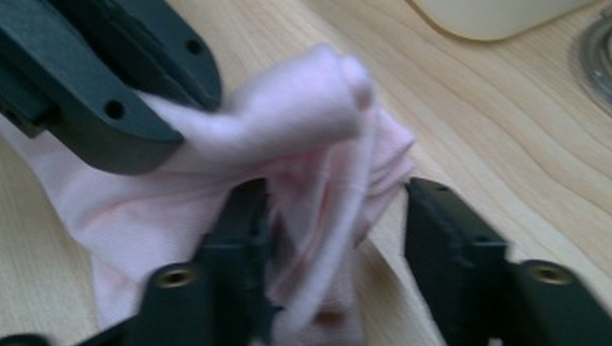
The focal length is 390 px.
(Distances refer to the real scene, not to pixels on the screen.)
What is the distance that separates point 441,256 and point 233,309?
0.128ft

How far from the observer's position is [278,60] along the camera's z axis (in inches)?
6.03

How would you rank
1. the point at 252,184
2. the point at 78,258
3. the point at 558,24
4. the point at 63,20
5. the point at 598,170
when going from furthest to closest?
the point at 558,24 → the point at 598,170 → the point at 78,258 → the point at 252,184 → the point at 63,20

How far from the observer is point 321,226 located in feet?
0.282

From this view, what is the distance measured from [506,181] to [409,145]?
5.7 cm

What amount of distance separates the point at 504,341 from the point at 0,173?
0.480 feet

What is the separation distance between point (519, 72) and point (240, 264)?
0.472ft

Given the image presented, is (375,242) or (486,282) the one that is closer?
(486,282)

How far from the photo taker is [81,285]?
0.108 m

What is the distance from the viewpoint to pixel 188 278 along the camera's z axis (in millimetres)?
62

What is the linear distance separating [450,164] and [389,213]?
0.030m

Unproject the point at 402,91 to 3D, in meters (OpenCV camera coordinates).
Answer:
(0.036, -0.031, 0.149)

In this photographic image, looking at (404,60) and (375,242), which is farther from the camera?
(404,60)

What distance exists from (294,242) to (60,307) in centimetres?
7.1

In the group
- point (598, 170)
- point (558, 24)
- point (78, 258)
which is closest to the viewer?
point (78, 258)

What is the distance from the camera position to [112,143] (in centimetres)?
6.3

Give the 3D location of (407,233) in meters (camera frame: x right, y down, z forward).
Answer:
(0.024, 0.014, 0.091)

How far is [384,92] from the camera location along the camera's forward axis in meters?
0.148

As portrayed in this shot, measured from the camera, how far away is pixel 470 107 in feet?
0.482

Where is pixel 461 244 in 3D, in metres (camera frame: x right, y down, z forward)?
(0.027, 0.012, 0.068)

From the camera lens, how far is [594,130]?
14.5cm

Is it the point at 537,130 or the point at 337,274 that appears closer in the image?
the point at 337,274

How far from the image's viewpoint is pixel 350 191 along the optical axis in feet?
0.295
